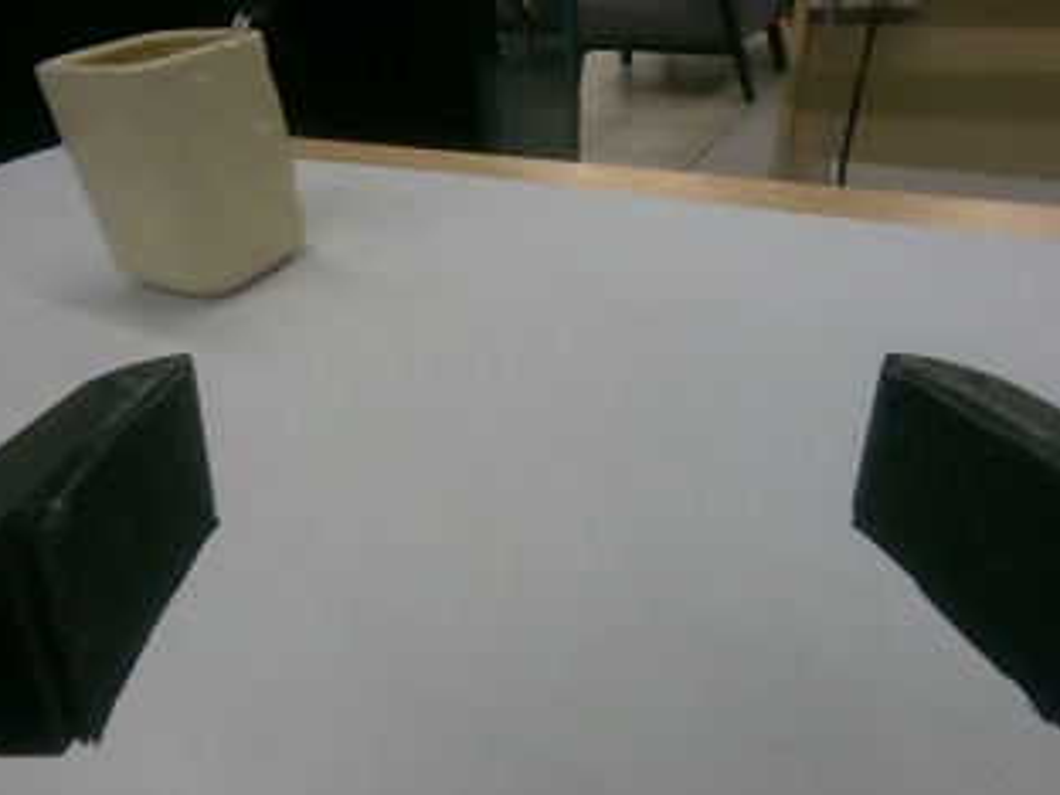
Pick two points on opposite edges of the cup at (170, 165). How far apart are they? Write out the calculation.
True size ≈ 9.8 cm
Opposite edges: (85, 189), (288, 134)
Size in the image = √((288 - 85)² + (189 - 134)²) = 210 px
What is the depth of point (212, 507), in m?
0.096
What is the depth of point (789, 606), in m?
0.189
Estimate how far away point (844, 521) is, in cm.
21.0
